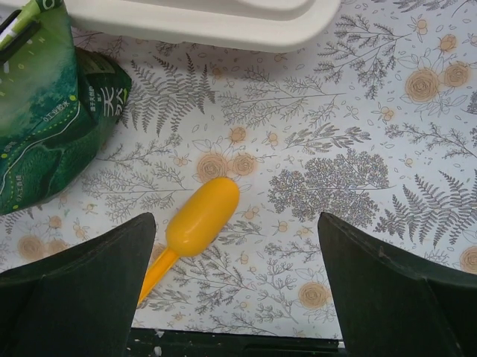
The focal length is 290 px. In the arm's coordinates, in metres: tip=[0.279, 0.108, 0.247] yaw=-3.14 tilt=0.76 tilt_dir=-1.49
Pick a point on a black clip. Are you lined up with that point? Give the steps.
Black clip: at (33, 26)
Where the gripper would land, going straight down: (252, 176)
Offset right in the image ≈ -0.155 m
Offset up in the image ≈ 0.125 m
Image right, in the arm's axes = (cos(yaw), sin(yaw)) = (cos(-3.14), sin(-3.14)) = (-1.000, -0.002)
Image up, in the arm's axes = (-sin(yaw), cos(yaw)) = (0.002, -1.000)
Move = offset right × image right + offset up × image up = -0.155 × (-1.000, -0.002) + 0.125 × (0.002, -1.000) = (0.155, -0.125) m
New position = tip + move = (0.279, 0.108) + (0.155, -0.125) = (0.434, -0.017) m
Distance to move = √(0.155² + (-0.125)²) = 0.199 m
Lined up (within 0.02 m)? 0.199 ≥ 0.02, so no
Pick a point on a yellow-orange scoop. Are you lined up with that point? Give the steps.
Yellow-orange scoop: at (204, 215)
Where the gripper would land, going straight down: (252, 176)
Offset right in the image ≈ -0.057 m
Offset up in the image ≈ -0.047 m
Image right, in the arm's axes = (cos(yaw), sin(yaw)) = (cos(-3.14), sin(-3.14)) = (-1.000, -0.002)
Image up, in the arm's axes = (-sin(yaw), cos(yaw)) = (0.002, -1.000)
Move = offset right × image right + offset up × image up = -0.057 × (-1.000, -0.002) + (-0.047) × (0.002, -1.000) = (0.057, 0.047) m
New position = tip + move = (0.279, 0.108) + (0.057, 0.047) = (0.336, 0.155) m
Distance to move = √(0.057² + 0.047²) = 0.074 m
Lined up (within 0.02 m)? 0.074 ≥ 0.02, so no
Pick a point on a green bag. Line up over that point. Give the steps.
Green bag: at (63, 92)
Where the gripper would land, going straight down: (252, 176)
Offset right in the image ≈ -0.167 m
Offset up in the image ≈ 0.086 m
Image right, in the arm's axes = (cos(yaw), sin(yaw)) = (cos(-3.14), sin(-3.14)) = (-1.000, -0.002)
Image up, in the arm's axes = (-sin(yaw), cos(yaw)) = (0.002, -1.000)
Move = offset right × image right + offset up × image up = -0.167 × (-1.000, -0.002) + 0.086 × (0.002, -1.000) = (0.167, -0.086) m
New position = tip + move = (0.279, 0.108) + (0.167, -0.086) = (0.446, 0.022) m
Distance to move = √(0.167² + (-0.086)²) = 0.188 m
Lined up to begin with (within 0.02 m)? 0.188 ≥ 0.02, so no
